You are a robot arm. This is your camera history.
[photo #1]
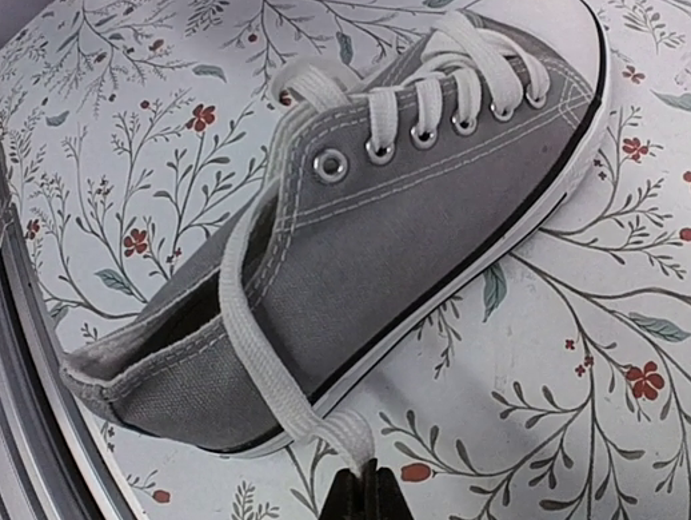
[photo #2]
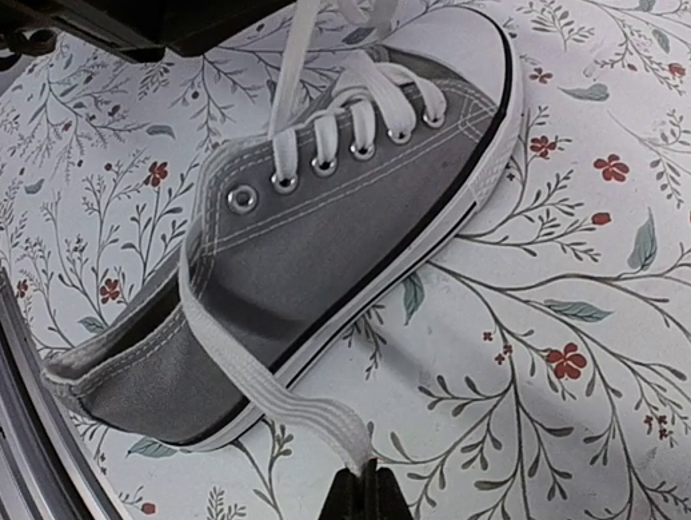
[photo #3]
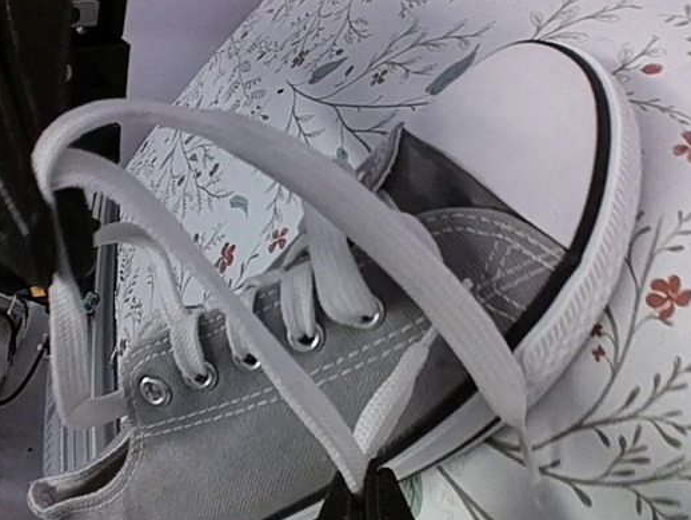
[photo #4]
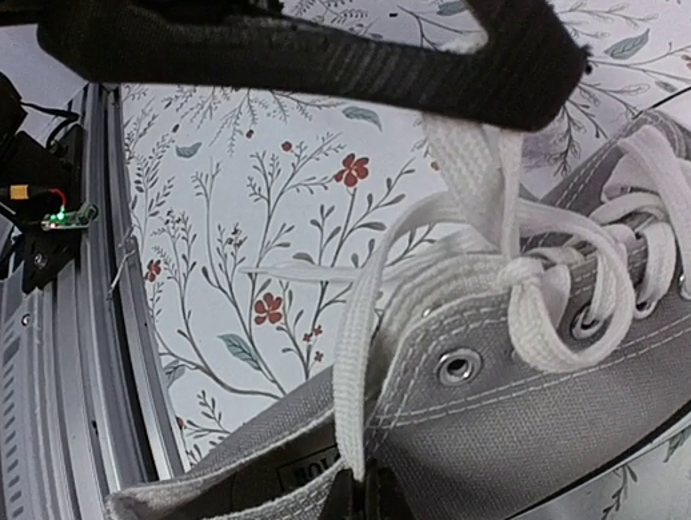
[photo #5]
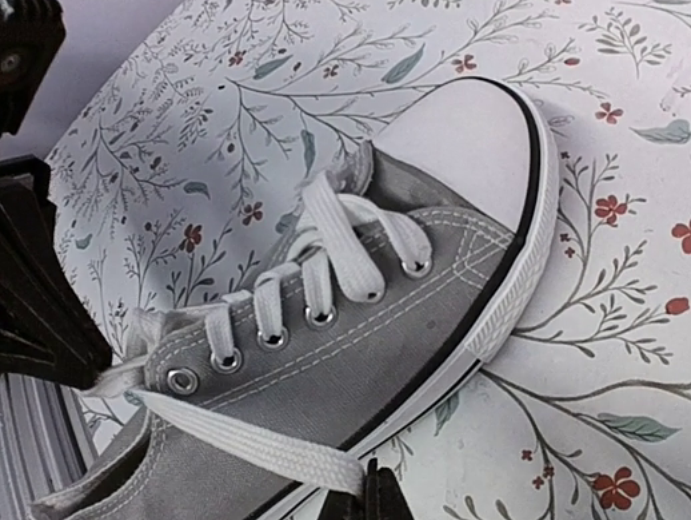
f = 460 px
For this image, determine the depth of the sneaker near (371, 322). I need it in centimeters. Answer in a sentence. The camera is 13.6 cm from the sneaker near (371, 322).
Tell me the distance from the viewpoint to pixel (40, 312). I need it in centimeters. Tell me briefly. 12.5 cm from the camera.
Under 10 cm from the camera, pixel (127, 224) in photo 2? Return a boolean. False
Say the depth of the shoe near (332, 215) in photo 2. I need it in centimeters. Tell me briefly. 16.0 cm or so.
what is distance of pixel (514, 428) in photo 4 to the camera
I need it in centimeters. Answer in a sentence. I'd estimate 9.3 cm.
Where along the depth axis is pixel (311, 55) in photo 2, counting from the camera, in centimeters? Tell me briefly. Around 27.0 cm.
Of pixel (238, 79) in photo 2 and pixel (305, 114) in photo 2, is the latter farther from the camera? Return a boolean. False
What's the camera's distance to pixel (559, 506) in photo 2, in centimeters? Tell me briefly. Roughly 13.9 cm.
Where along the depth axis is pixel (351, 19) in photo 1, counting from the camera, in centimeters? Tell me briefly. 24.0 cm, roughly.
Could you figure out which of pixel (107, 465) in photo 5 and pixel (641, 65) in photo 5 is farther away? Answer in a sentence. It would be pixel (641, 65) in photo 5.
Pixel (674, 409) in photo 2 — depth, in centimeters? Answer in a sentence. The depth is 14.0 cm.
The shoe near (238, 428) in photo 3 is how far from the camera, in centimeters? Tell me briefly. 11.7 cm.
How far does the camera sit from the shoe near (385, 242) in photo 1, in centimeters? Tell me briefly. Around 13.1 cm.
